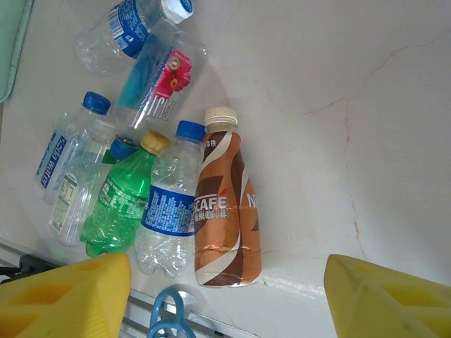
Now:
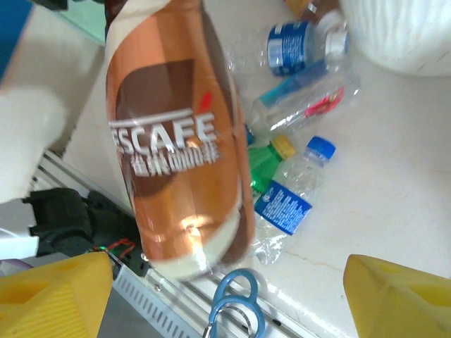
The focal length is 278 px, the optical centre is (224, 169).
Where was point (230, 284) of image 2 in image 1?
[163, 308]
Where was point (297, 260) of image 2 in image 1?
hidden
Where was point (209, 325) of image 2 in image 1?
out of view
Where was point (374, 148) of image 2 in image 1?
[246, 111]
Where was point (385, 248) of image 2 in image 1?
[288, 214]
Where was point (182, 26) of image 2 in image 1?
moved
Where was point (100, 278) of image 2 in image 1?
on the gripper
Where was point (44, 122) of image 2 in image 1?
out of view
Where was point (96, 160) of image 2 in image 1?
[21, 223]
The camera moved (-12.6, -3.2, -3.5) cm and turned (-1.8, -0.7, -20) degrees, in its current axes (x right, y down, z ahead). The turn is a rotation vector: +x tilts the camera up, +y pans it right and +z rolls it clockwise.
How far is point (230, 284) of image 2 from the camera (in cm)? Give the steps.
Same point in image 1: (163, 308)
Lens distortion: small
Corrected for the turn = (163, 308) rotated by (1.8, 0.7, 20) degrees = (126, 269)
Parallax in x = 126 - 230 = -104 px
Pixels from centre = 126 - 224 = -98 px
Depth = (focal length · move right - pixels from centre · move ahead) / parallax = (278 · (-12.6) - (-98) · (-3.5)) / (-104) = (-3502.8 - 343) / (-104) = -3845.8 / (-104) = 37.0 cm
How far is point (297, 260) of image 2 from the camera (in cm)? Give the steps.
Same point in image 1: hidden, so can't triangulate
Depth by eye ≈ 33.2 cm
